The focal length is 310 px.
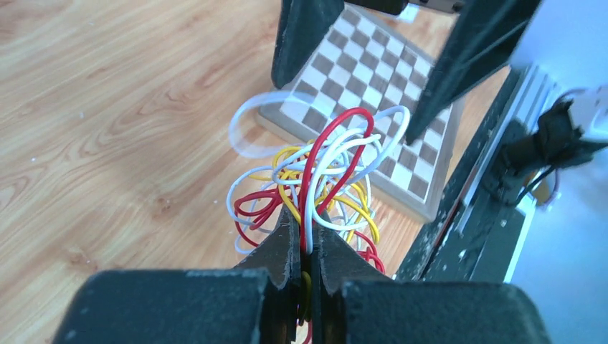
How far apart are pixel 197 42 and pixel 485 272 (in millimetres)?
534

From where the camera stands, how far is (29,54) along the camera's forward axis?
341 millimetres

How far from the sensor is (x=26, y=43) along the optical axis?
1.129ft

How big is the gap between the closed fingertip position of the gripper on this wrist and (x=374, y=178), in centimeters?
28.8

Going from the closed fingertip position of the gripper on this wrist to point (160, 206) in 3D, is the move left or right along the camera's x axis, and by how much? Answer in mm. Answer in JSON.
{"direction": "left", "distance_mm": 163}

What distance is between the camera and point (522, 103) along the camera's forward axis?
2.123ft

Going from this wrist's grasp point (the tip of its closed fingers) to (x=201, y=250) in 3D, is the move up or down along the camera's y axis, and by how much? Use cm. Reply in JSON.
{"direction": "down", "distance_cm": 6.6}

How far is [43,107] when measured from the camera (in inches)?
12.97

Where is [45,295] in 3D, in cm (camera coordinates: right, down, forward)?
(-24.3, 11.1, 28.2)

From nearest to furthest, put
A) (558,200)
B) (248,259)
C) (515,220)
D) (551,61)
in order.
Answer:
1. (248,259)
2. (515,220)
3. (558,200)
4. (551,61)

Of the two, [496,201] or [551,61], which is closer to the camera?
[496,201]

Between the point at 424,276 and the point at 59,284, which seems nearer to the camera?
the point at 59,284

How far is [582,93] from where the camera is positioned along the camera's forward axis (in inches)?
17.01

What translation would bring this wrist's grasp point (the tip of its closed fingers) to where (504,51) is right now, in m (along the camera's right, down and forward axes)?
(0.097, -0.078, 0.001)

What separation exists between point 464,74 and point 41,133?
1.299ft

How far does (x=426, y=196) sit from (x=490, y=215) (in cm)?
14.9

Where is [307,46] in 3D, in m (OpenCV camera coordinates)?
(-0.001, -0.071, 0.171)

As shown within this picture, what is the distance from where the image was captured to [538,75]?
0.71m

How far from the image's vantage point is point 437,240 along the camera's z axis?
0.46 meters

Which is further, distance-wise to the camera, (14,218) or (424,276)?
(424,276)

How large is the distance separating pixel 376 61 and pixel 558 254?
0.46 m

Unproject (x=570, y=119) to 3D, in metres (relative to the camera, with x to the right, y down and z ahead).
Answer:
(0.374, -0.080, 0.440)

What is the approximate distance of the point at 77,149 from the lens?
328 millimetres

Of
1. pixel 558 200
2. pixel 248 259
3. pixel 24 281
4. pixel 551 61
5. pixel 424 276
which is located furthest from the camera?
pixel 551 61

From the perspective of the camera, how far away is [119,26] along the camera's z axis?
389 millimetres

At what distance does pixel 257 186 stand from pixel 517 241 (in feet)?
1.43

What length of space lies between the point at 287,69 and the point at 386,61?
0.39m
